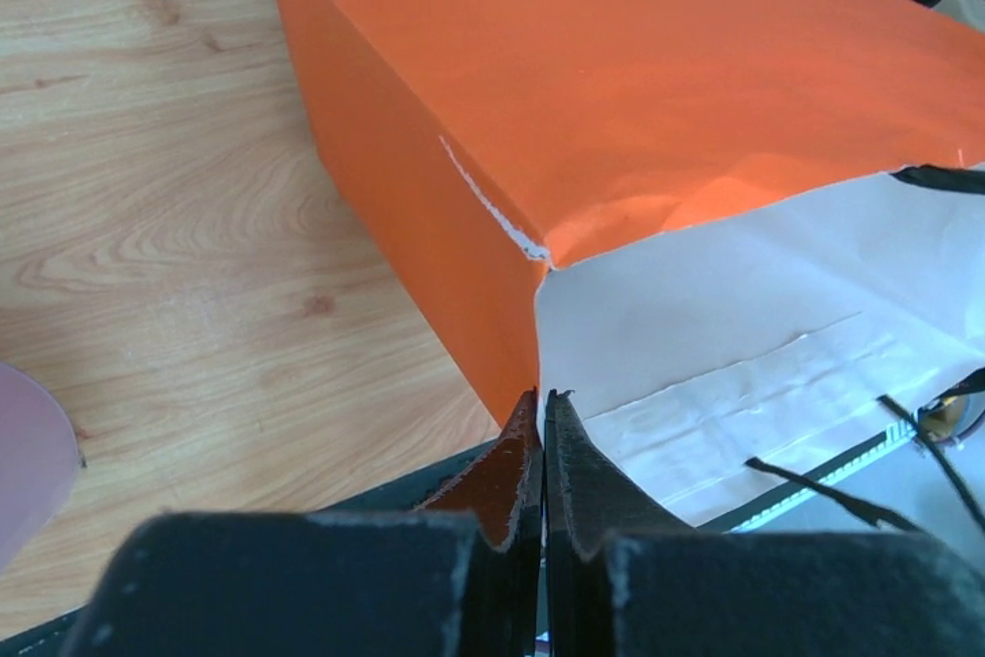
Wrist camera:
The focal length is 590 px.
range to the pale pink cup from gripper tips = 25.6 centimetres
